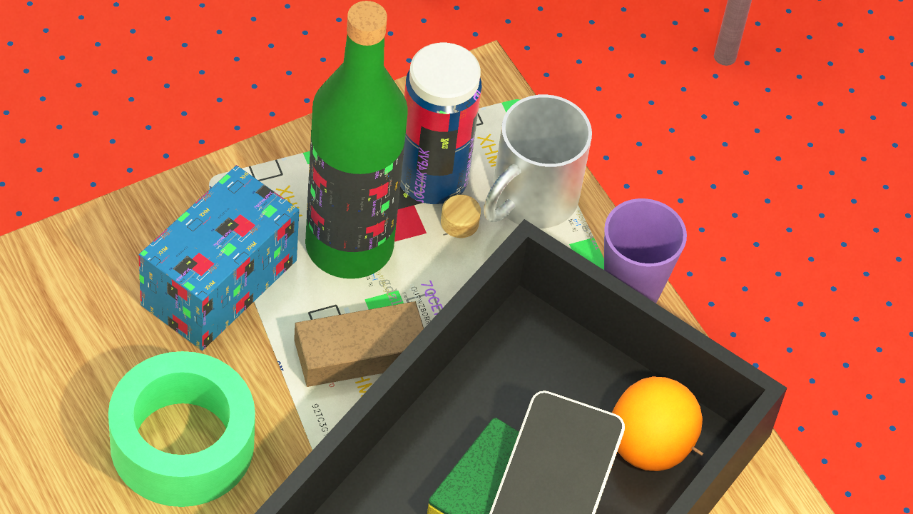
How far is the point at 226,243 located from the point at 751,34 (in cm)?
124.0

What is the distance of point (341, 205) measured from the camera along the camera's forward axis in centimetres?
211.0

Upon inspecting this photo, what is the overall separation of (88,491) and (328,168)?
1.052 feet

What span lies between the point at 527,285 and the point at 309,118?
25.8cm

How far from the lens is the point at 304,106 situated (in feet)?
10.094

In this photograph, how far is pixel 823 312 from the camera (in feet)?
9.737

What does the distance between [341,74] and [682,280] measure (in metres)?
1.031

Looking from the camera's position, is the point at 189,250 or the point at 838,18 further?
the point at 838,18

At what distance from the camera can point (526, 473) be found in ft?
6.644

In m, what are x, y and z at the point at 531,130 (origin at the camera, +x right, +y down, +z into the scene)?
(0.065, -0.109, 2.246)

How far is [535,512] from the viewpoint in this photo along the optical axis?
2015 mm

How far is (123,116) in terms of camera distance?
9.997 ft

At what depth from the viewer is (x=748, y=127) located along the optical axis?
3111 mm

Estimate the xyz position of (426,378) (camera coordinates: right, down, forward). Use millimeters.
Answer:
(-25, 99, 2120)

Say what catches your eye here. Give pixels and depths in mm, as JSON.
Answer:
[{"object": "cylinder", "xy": [460, 215], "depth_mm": 2216}, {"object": "mug", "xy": [541, 143], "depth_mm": 2261}]

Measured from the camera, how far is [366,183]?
2.084 metres
